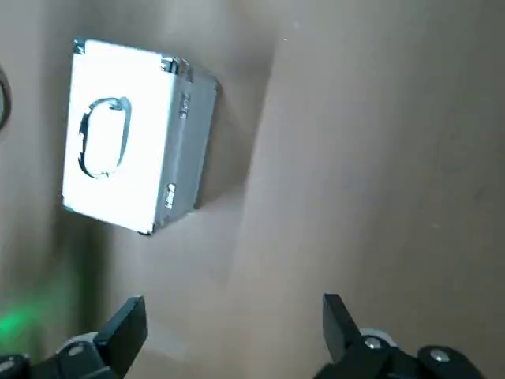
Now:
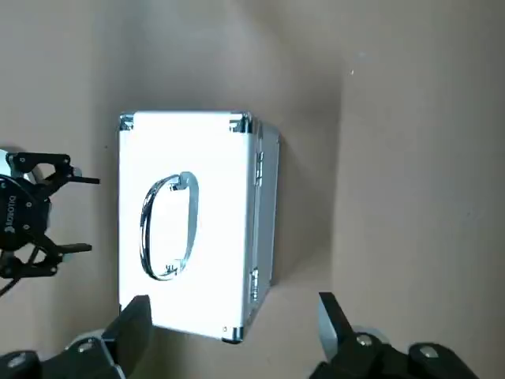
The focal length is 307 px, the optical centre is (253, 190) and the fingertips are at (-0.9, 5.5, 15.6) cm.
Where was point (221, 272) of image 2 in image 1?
[142, 180]
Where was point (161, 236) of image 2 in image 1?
[99, 145]
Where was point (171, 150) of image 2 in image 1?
[113, 77]
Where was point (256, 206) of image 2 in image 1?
[178, 135]
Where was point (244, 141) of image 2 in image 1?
[169, 80]
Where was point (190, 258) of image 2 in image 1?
[120, 166]
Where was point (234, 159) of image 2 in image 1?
[161, 92]
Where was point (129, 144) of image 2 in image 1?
[80, 66]
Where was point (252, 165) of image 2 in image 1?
[174, 100]
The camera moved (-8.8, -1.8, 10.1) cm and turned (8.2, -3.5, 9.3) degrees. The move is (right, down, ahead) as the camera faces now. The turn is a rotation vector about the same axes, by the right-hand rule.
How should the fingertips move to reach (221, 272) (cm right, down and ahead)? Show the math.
Same point in image 1: (142, 180)
Lens distortion: small
With the camera's turn undone = (142, 180) rotated by (-8.2, 3.5, -9.3) degrees = (165, 240)
Disparity in x = 165 - 221 = -56 px
Pixels from centre = 165 - 253 = -88 px
Depth = (focal length * move right - pixels from centre * move ahead) / disparity = (307 * (-8.8) - (-88) * 10.1) / (-56) = (-2701.6 - (-888.8)) / (-56) = -1812.8 / (-56) = 32.4 cm
Right of the camera = (x - centre x) * depth / focal length = (221 - 253) * 32.4 / 307 = -3.4 cm
Down from the camera = (y - centre y) * depth / focal length = (272 - 190) * 32.4 / 307 = 8.7 cm
Offset = (right, down, depth) - fingertips = (-3.4, 8.7, 32.4) - (-0.9, 5.5, 15.6) = (-2.5, 3.2, 16.8) cm
Is that point where the fingertips would close? no
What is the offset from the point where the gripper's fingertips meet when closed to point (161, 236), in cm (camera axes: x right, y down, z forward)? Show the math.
Same point in image 1: (99, 145)
Lens distortion: small
With the camera's turn undone = (99, 145) rotated by (-8.2, 3.5, -9.3) degrees = (121, 213)
Disparity in x = 121 - 161 = -40 px
Pixels from centre = 121 - 253 = -132 px
Depth = (focal length * move right - pixels from centre * move ahead) / disparity = (307 * (-8.8) - (-132) * 10.1) / (-40) = (-2701.6 - (-1333.2)) / (-40) = -1368.4 / (-40) = 34.2 cm
Right of the camera = (x - centre x) * depth / focal length = (161 - 253) * 34.2 / 307 = -10.2 cm
Down from the camera = (y - centre y) * depth / focal length = (236 - 190) * 34.2 / 307 = 5.1 cm
Offset = (right, down, depth) - fingertips = (-10.2, 5.1, 34.2) - (-0.9, 5.5, 15.6) = (-9.3, -0.4, 18.6) cm
Is that point where the fingertips would close? no
